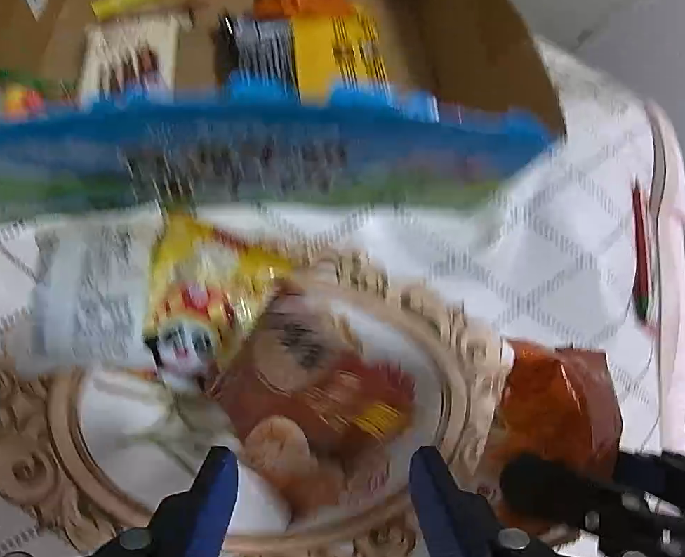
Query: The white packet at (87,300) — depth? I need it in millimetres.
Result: Approximately 221 mm.
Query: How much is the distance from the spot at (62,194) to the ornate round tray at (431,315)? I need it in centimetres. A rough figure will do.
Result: They're about 26 cm apart.
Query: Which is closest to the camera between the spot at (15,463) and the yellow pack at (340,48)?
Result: That would be the spot at (15,463).
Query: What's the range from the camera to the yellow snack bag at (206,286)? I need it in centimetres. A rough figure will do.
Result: Its depth is about 25 cm.
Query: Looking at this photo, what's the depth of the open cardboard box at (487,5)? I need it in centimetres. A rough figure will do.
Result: Around 27 cm.
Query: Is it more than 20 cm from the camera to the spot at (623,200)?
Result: yes
